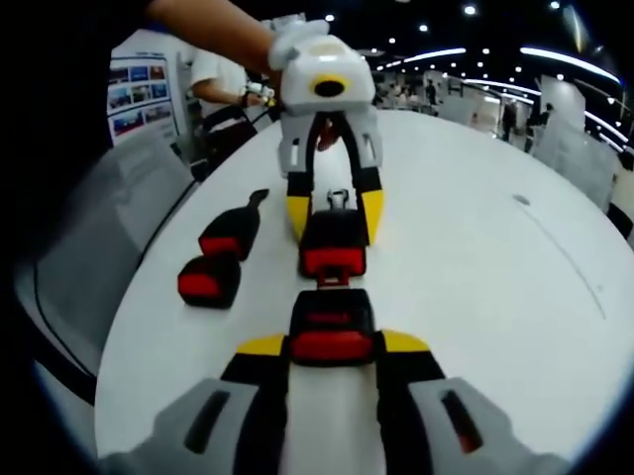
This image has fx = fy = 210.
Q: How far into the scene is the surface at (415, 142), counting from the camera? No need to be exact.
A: 51 cm.
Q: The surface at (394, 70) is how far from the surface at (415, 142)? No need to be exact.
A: 577 cm.
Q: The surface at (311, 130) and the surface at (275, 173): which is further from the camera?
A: The surface at (275, 173).
